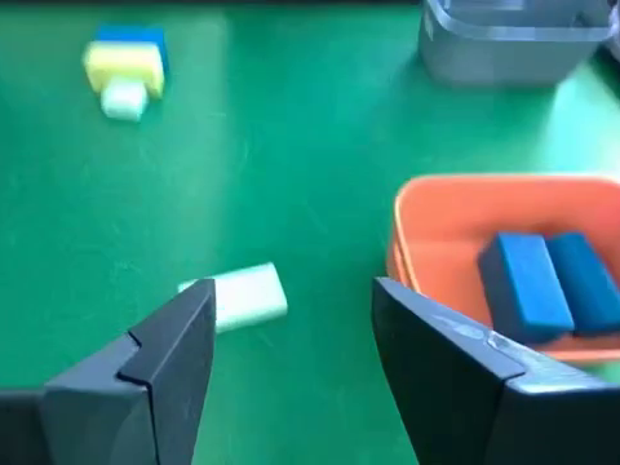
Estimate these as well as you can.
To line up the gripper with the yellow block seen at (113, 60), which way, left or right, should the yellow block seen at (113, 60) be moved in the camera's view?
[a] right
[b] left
[a] right

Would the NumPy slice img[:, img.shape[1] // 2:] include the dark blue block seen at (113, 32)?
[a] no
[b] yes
[a] no

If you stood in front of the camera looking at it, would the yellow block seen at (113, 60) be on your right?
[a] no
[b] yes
[b] yes

